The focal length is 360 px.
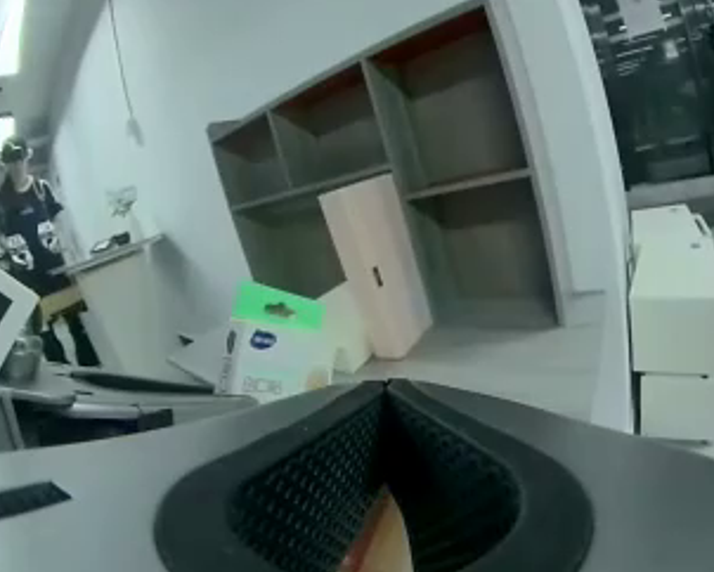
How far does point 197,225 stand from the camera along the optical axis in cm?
146.0

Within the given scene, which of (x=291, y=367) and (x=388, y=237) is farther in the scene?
(x=388, y=237)

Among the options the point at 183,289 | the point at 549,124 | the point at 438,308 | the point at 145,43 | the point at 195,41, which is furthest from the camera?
the point at 183,289

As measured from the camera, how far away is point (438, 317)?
76.2 centimetres

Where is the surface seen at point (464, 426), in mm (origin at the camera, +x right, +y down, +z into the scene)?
(25, 34, 83)

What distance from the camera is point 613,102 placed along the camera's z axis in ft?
7.43

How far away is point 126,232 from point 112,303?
62.4 cm

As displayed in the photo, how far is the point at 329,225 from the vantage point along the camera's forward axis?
0.62 meters

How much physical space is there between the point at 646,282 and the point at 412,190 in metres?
0.78

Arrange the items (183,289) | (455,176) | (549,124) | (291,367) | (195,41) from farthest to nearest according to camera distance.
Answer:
(183,289)
(195,41)
(455,176)
(549,124)
(291,367)

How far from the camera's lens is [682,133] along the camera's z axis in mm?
2038

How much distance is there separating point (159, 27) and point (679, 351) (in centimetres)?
213.8

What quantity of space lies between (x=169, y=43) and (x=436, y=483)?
1616mm

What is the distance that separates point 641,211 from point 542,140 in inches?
49.74

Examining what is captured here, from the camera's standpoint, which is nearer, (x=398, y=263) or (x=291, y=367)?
(x=291, y=367)

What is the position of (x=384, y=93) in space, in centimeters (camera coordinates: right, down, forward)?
(4.7, -36.7, 61.6)

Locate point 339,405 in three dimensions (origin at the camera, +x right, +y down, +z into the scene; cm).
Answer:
(-0.5, 3.3, 10.0)

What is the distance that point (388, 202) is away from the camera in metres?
0.65

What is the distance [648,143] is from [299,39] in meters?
3.03

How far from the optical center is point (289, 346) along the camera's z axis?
0.723 feet

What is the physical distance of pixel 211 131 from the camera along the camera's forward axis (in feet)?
3.19

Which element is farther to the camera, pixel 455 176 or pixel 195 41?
pixel 195 41

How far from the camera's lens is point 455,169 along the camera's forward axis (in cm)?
68.4
